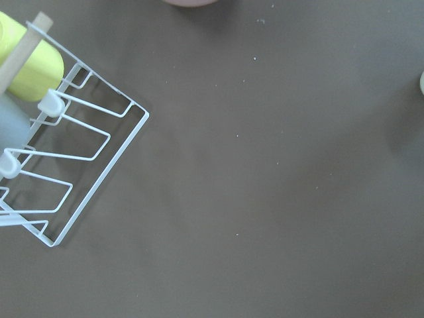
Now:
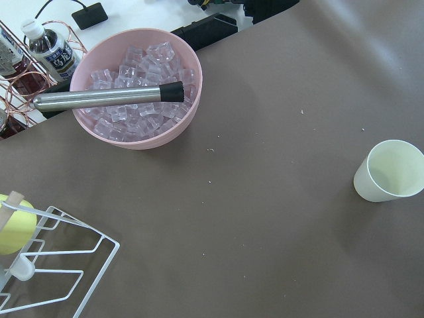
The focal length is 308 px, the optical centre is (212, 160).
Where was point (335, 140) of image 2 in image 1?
[410, 28]
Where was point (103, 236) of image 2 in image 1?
[132, 102]
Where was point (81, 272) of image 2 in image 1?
[109, 136]
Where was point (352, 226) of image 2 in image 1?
[407, 128]
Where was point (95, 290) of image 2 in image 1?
[121, 155]
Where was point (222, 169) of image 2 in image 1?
[271, 46]
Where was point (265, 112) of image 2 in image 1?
out of view
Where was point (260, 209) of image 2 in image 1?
[306, 96]
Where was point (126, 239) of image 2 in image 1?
[156, 110]
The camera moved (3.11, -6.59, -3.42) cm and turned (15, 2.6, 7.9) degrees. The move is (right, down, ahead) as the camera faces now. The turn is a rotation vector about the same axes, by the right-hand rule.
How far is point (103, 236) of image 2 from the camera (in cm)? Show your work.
Match in image 1: (132, 102)
Lens distortion: small
With the camera's turn undone = (132, 102) rotated by (-15, -2.6, -7.9) degrees = (116, 195)
Disparity in y = 195 - 236 = -41 px
Pixels from centre = 195 - 160 = 35 px
Depth = (focal length * move down - pixels from centre * move ahead) / disparity = (308 * (-6.59) - 35 * (-3.42)) / (-41) = (-2029.72 - (-119.7)) / (-41) = -1910.02 / (-41) = 46.6 cm
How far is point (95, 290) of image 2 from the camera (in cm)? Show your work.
Match in image 1: (121, 155)
Lens distortion: small
With the camera's turn undone = (121, 155) rotated by (-15, -2.6, -7.9) degrees = (108, 252)
Disparity in y = 252 - 290 = -38 px
Pixels from centre = 252 - 160 = 92 px
Depth = (focal length * move down - pixels from centre * move ahead) / disparity = (308 * (-6.59) - 92 * (-3.42)) / (-38) = (-2029.72 - (-314.64)) / (-38) = -1715.08 / (-38) = 45.1 cm
